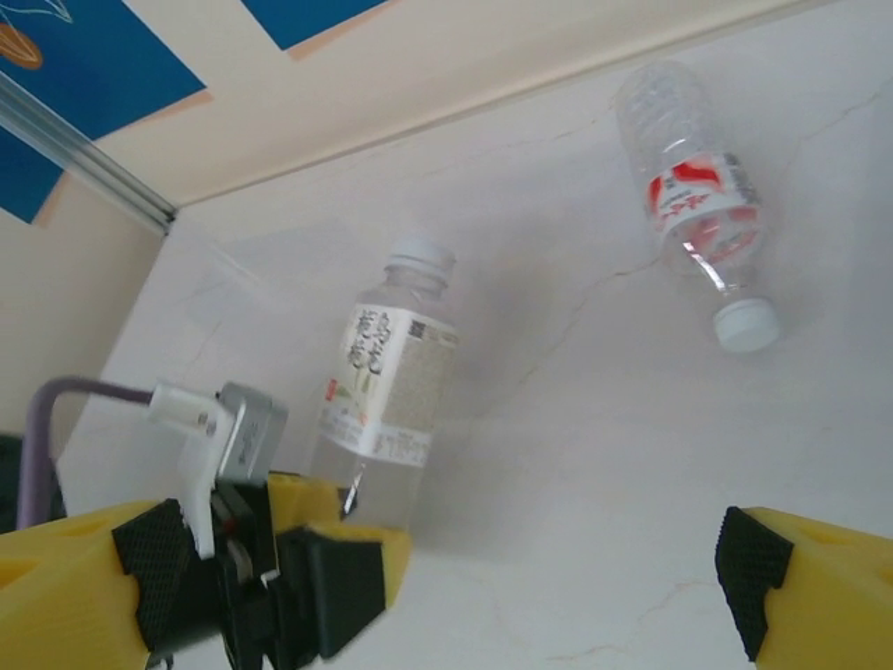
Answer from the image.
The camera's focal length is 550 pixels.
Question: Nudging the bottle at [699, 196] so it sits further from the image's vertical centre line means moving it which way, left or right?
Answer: Right

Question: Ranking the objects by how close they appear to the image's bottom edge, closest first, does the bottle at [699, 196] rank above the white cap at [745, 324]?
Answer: No

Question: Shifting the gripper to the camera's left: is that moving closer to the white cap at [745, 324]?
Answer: No

